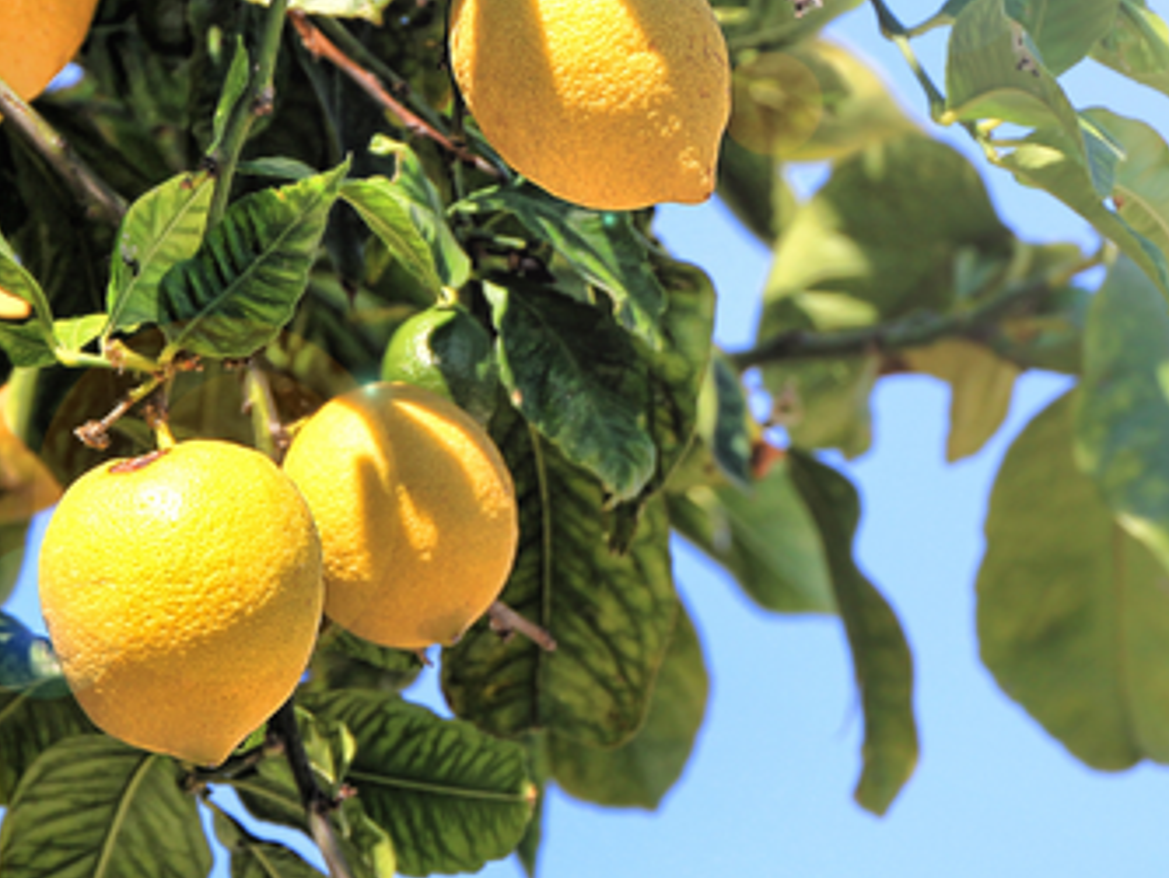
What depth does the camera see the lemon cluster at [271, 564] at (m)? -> Close to 0.628 m.
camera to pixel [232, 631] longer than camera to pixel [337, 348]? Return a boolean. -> False
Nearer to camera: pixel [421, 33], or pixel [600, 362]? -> Pretty sure it's pixel [600, 362].
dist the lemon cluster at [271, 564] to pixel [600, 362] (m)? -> ~0.155 m
